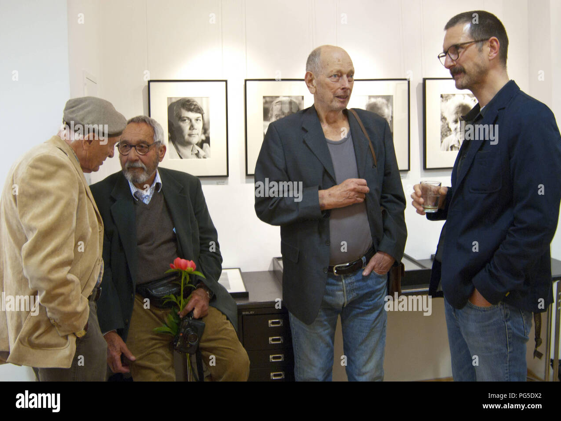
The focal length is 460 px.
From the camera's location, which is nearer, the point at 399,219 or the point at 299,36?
the point at 399,219

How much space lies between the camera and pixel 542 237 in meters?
1.67

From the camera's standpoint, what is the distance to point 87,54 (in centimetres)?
280

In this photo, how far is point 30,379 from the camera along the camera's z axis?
2.38m

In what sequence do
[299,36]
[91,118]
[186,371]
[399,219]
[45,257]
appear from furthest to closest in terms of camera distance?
[299,36], [186,371], [399,219], [91,118], [45,257]

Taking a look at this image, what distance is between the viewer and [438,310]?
363cm

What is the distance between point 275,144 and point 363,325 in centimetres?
100

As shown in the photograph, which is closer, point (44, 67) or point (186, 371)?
point (44, 67)

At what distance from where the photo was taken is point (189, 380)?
2535 mm

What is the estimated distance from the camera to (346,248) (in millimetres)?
2204

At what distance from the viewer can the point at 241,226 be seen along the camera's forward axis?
3.44 m

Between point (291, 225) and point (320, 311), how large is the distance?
17.5 inches

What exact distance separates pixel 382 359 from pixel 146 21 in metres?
2.73

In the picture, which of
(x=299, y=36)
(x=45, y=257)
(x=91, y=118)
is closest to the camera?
(x=45, y=257)

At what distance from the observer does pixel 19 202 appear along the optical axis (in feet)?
5.19

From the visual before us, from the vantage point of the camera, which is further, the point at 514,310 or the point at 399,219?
the point at 399,219

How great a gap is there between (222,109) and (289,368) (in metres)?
1.84

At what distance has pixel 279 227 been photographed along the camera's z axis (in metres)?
3.47

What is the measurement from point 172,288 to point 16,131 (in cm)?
113

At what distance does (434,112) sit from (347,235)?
6.08 feet

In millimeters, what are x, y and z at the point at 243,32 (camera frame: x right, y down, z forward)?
(-267, -1294, 3325)

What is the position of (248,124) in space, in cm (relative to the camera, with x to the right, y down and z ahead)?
(-24, -63, 334)
